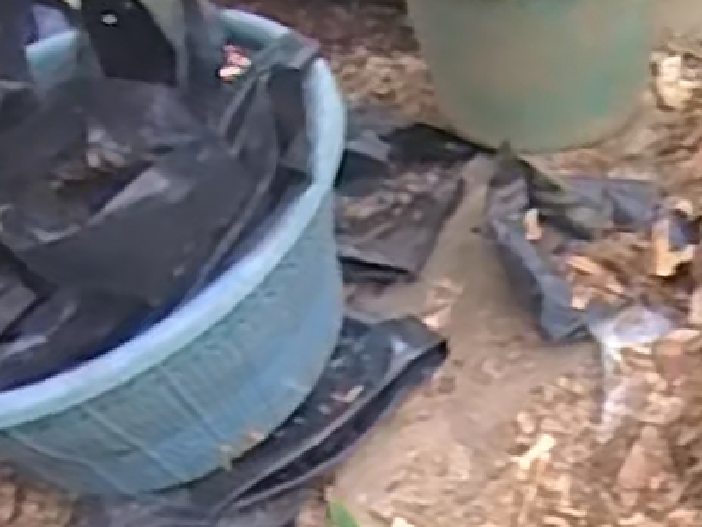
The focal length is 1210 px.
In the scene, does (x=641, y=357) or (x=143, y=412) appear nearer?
(x=143, y=412)

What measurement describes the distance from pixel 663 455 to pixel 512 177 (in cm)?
26.4

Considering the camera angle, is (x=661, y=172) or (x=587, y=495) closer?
(x=587, y=495)

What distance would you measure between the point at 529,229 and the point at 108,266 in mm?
397

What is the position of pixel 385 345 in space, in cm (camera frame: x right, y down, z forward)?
(2.7, 6.2, 91.5)

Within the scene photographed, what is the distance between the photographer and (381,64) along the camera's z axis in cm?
138.0

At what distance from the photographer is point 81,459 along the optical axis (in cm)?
80.5

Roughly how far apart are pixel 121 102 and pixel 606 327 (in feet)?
1.263

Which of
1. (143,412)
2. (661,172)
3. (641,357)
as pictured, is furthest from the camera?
(661,172)

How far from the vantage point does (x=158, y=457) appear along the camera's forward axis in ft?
2.681

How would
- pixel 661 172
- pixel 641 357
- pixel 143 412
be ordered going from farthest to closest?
pixel 661 172 > pixel 641 357 > pixel 143 412

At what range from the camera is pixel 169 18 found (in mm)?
833

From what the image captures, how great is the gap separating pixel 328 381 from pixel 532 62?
0.370m

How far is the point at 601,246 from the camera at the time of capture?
93.9 cm

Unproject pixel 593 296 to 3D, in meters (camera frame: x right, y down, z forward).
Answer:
(0.178, 0.024, 0.876)

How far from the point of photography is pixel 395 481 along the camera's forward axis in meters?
0.870

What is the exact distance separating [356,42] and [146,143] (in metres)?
0.767

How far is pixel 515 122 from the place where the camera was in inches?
45.55

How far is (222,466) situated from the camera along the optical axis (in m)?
0.851

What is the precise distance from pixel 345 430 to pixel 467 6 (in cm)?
40.6

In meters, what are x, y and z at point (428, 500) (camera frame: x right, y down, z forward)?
(0.055, 0.167, 0.854)

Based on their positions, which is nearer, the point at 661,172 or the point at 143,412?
the point at 143,412

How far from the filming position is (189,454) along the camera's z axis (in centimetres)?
82.8
